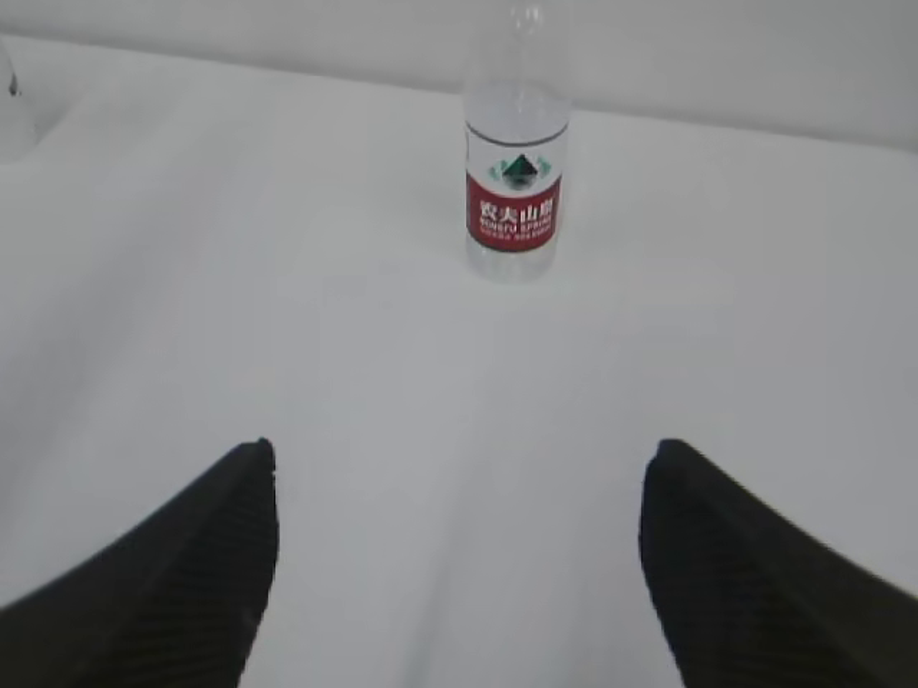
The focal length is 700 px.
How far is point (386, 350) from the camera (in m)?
0.464
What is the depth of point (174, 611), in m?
0.079
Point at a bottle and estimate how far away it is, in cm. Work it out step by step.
Location: (518, 101)
Edges: (466, 140), (565, 140)
Size in the image = 565 − 466 = 99 px
Actual size ≈ 5.8 cm
Depth = focal length × actual size ÷ size in the image = 700 × 5.8 ÷ 99 = 41.0 cm
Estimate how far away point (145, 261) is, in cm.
52.1
